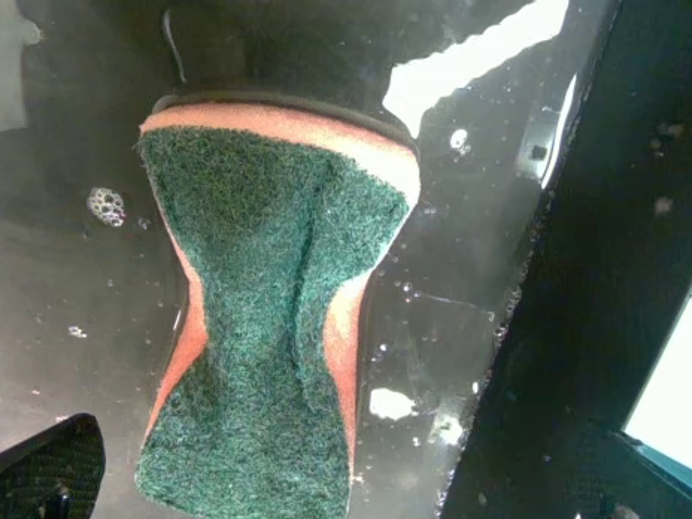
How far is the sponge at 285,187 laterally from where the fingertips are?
0.3in left
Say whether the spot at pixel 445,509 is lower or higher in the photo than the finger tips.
lower
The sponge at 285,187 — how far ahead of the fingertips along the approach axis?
0.4in
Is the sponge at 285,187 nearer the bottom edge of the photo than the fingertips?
no
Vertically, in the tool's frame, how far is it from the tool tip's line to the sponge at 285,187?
1.9in up
